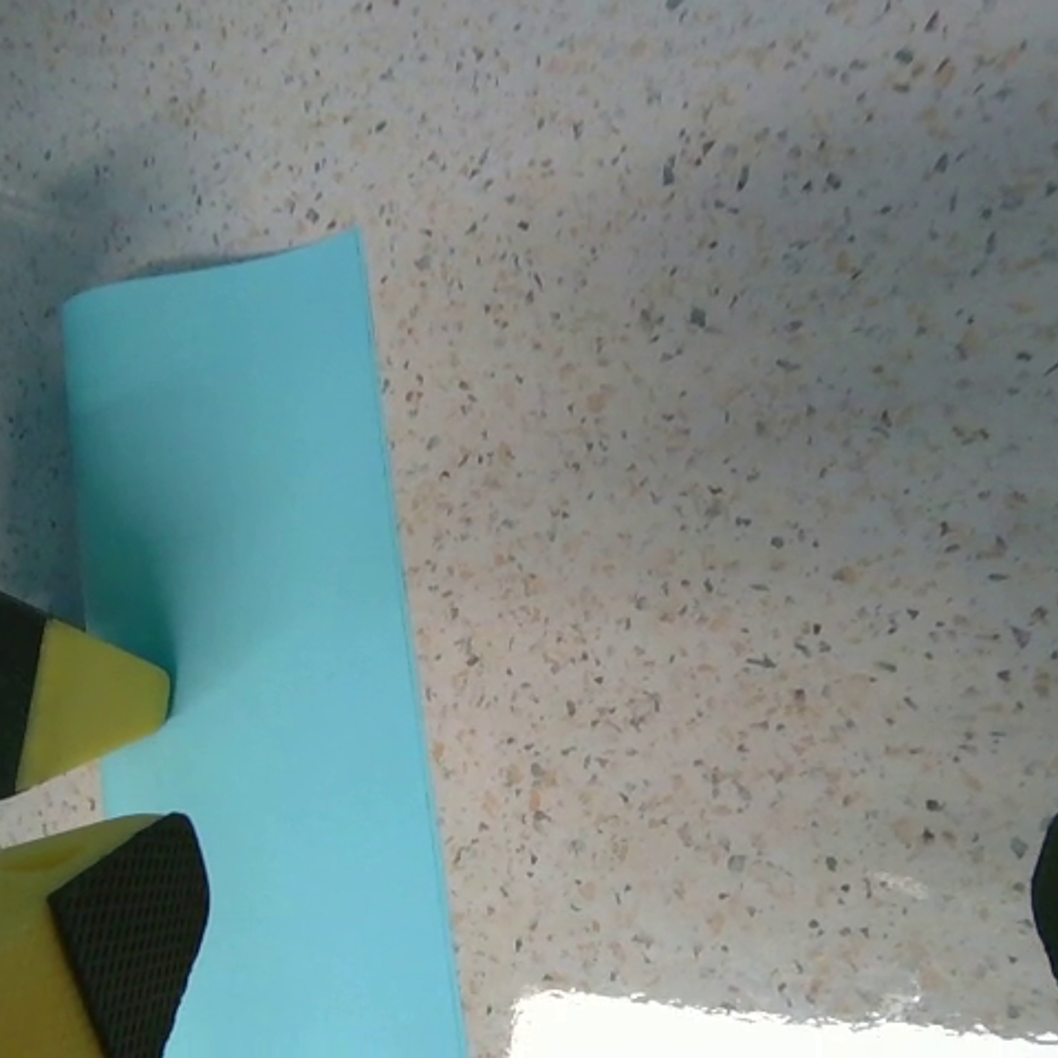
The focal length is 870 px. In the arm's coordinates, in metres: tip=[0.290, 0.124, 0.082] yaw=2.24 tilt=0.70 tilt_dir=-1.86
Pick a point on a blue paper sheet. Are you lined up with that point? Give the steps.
Blue paper sheet: pixel (241, 556)
Going straight down, the gripper lands at: (791, 757)
Gap right in the image ≈ -0.142 m
Gap up in the image ≈ 0.043 m
Image right, in the arm's axes = (cos(yaw), sin(yaw)) = (cos(2.24), sin(2.24)) = (-0.620, 0.784)
Image up, in the arm's axes = (-sin(yaw), cos(yaw)) = (-0.784, -0.620)
Move = gap right · image right + gap up · image up = -0.142 · (-0.620, 0.784) + 0.043 · (-0.784, -0.620) = (0.054, -0.138) m
Target = tip + move = (0.290, 0.124) + (0.054, -0.138) = (0.344, -0.014) m
Length of the move = √(0.054² + (-0.138)²) = 0.148 m
Lined up (within 0.02 m)? 0.148 ≥ 0.02, so no
